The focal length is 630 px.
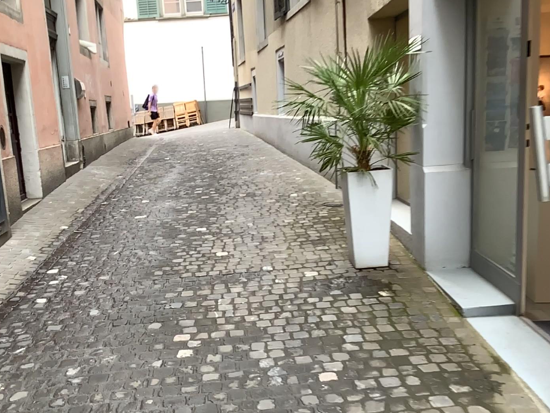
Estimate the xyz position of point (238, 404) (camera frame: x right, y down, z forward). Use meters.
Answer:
(-0.16, 0.87, 2.75)

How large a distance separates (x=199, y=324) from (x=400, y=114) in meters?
1.91

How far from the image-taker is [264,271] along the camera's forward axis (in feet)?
15.1

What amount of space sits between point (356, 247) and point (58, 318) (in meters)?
2.08

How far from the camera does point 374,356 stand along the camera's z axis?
3148 mm

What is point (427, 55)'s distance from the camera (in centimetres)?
422

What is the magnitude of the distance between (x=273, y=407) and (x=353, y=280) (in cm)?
174

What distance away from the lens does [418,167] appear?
4429mm

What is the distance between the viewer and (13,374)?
124 inches

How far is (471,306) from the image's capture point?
3.64 metres

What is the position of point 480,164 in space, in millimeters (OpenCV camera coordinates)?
(1406, -284, 4394)

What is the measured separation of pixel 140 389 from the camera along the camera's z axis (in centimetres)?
294

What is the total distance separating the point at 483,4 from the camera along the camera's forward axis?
4.29m

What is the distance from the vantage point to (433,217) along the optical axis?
431 centimetres

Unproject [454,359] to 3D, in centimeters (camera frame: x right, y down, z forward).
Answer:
(87, 75, 308)
